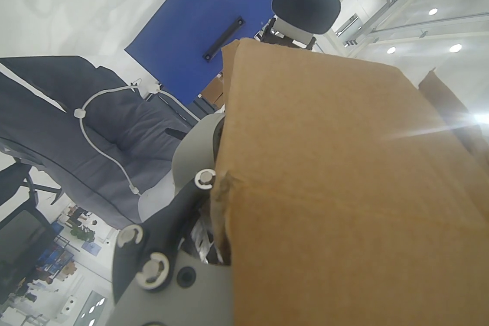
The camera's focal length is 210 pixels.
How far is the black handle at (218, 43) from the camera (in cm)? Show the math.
Actual size ≈ 13.8 cm
Edges: (204, 59), (242, 18)
Apparent size = sqrt((242 - 204)^2 + (59 - 18)^2) = 56 px
Depth = focal length * actual size / apparent size = 210 * 13.8 / 56 = 51.8 cm
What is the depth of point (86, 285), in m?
4.526
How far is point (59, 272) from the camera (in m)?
4.244
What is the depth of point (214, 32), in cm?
51.3
